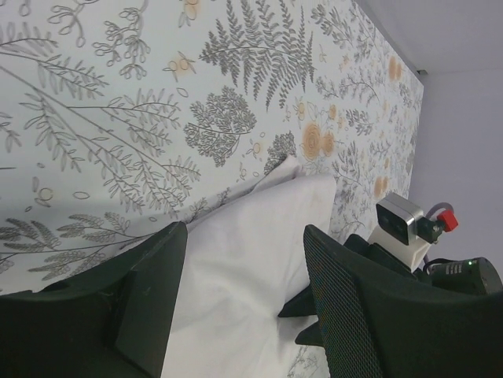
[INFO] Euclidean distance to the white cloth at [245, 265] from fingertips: 96 mm
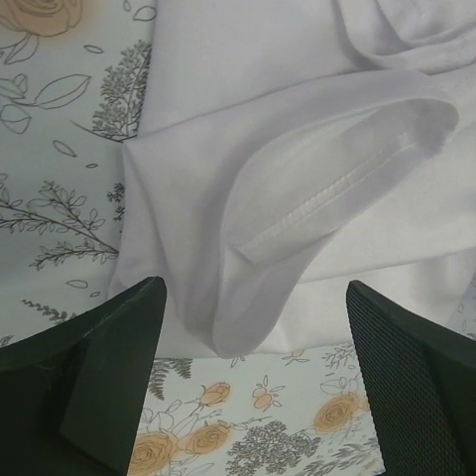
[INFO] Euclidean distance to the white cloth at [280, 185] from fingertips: 52 mm
